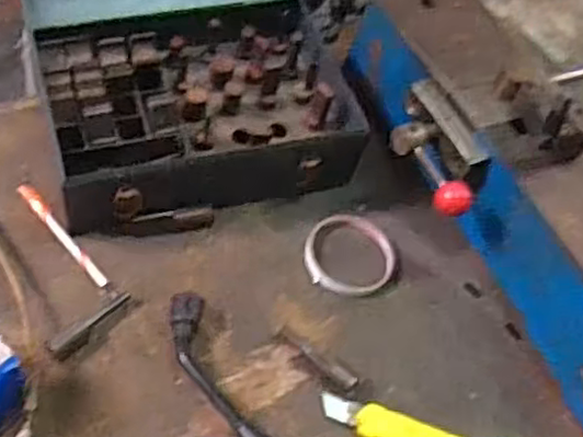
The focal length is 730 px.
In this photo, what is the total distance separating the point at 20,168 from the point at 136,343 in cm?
21.7

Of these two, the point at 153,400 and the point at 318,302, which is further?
the point at 318,302

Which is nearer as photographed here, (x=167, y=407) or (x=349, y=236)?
(x=167, y=407)

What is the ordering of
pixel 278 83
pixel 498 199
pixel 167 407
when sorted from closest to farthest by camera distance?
pixel 167 407, pixel 498 199, pixel 278 83

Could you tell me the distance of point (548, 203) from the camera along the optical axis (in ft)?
2.058

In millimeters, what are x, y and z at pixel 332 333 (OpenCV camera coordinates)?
(34, 102, 657)

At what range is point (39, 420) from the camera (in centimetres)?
55.6

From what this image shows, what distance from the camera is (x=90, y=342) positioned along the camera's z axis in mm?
601

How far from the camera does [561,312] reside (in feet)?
2.072

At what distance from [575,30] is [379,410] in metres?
0.618

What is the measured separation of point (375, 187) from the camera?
0.758 m

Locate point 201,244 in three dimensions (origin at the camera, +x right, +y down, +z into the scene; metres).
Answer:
(-0.085, 0.024, 0.673)

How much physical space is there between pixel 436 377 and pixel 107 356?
11.21 inches

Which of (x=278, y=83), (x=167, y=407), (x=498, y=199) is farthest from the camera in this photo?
(x=278, y=83)

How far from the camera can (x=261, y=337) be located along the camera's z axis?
0.644m

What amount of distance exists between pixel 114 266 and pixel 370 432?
25.9 centimetres

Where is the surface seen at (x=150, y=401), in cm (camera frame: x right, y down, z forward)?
(-11.6, 15.0, 58.8)

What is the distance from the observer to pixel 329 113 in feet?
2.445

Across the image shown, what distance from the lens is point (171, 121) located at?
2.227 ft

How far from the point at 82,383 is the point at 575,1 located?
32.24 inches

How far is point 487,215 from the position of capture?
0.675 meters

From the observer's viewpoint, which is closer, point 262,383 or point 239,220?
point 262,383

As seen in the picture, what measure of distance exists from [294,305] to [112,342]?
0.545ft
